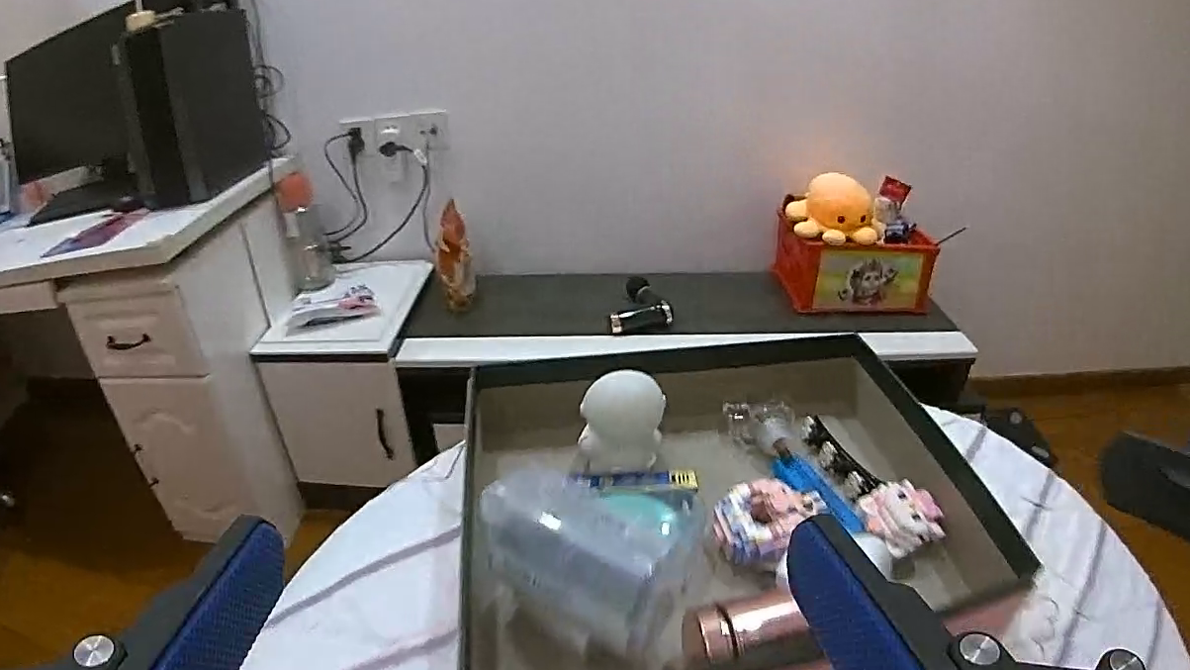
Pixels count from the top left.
Prompt: is the white figurine too wide for a gripper opening of 10 centimeters? (Y/N)
Response: N

Prompt: In terms of the image's left and right, which way does the orange toy box at (x=853, y=266) go to reach the white figurine?
Response: Left

Prompt: Is the low dark cabinet at (x=694, y=307) supposed to come closer to the camera or go farther from the camera to get to the dark-rimmed pink box at (x=973, y=492)?
Response: Closer

Prompt: In the frame, is the dark-rimmed pink box at (x=973, y=492) to the right or to the left of the rose-gold cylinder?
Response: Right

